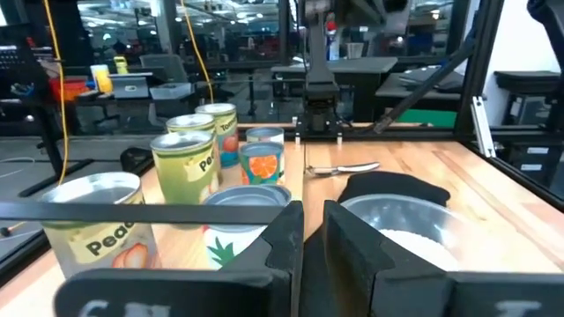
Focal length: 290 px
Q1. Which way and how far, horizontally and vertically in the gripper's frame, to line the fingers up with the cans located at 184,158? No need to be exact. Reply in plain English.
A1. In gripper coordinates, pointing the fingers straight at the cans located at 184,158 calls for a shift of 116mm left and 44mm down.

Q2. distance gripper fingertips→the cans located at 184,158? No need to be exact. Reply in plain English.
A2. The separation between the fingertips and the cans located at 184,158 measures 223mm.

